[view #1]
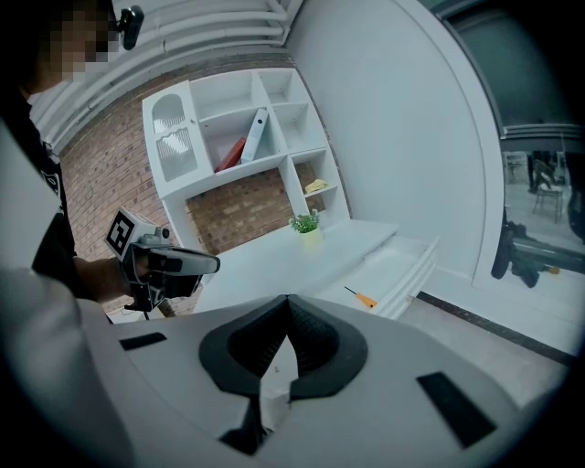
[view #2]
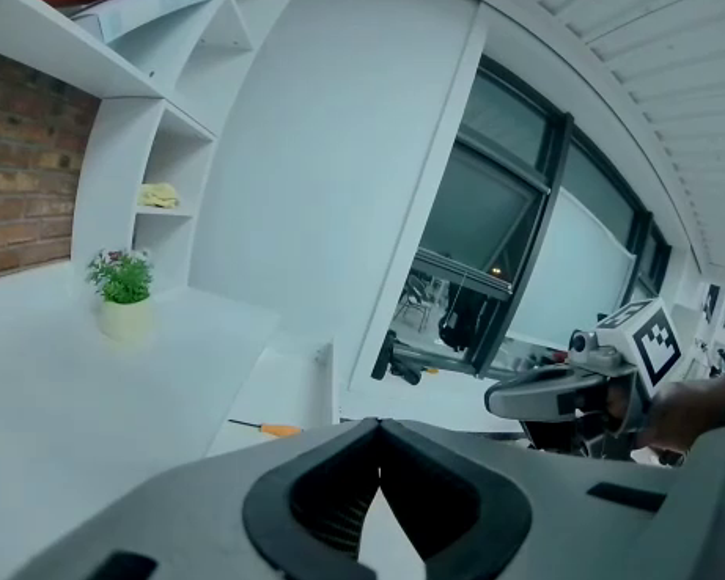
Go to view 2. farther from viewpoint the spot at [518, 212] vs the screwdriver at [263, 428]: the spot at [518, 212]
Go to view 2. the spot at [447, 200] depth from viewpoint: 141 cm
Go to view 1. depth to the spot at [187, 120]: 50 cm
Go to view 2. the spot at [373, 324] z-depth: 117 cm
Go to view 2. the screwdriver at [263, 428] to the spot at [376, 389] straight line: 90 cm
